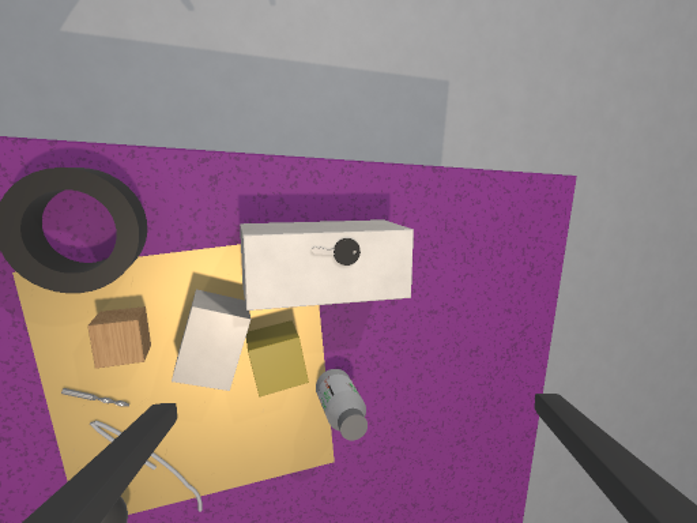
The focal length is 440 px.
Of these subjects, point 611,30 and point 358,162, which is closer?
point 358,162

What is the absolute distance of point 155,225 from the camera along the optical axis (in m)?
0.456

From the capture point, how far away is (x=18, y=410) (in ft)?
1.497

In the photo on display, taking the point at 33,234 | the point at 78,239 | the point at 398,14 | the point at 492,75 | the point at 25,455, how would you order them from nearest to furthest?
the point at 33,234, the point at 78,239, the point at 25,455, the point at 398,14, the point at 492,75

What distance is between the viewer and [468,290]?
1.886 ft

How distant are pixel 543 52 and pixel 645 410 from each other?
137.0 centimetres

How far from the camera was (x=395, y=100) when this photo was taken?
116.7 cm

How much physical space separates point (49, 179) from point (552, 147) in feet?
4.328

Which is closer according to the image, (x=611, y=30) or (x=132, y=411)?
(x=132, y=411)

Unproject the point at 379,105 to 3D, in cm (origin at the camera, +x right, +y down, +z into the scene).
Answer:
(8.1, -41.3, 115.8)

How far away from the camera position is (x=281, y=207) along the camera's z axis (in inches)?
19.18

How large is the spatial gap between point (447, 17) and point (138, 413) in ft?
3.835

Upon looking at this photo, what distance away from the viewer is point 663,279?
5.114ft

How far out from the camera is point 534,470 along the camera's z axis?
5.174ft

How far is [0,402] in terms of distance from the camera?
45.0 cm

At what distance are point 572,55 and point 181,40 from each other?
1081mm

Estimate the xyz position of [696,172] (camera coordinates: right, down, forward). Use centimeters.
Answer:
(119.4, -30.6, 149.9)
